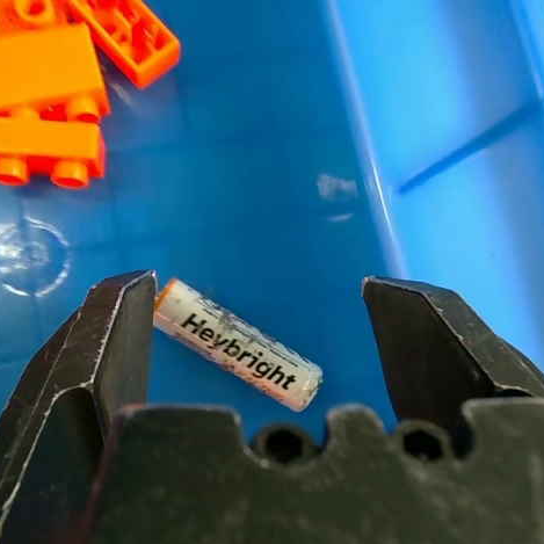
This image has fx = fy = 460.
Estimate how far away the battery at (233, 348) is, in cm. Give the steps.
True size ≈ 1.3 cm
Opposite edges: (223, 366), (248, 325)
Apparent size = √((248 - 223)² + (366 - 325)²) = 48 px
Distance from the camera = focal length × true size / apparent size = 460 × 1.3 / 48 = 12.5 cm
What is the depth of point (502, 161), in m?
0.09
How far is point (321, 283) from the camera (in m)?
0.13
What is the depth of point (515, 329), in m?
0.09
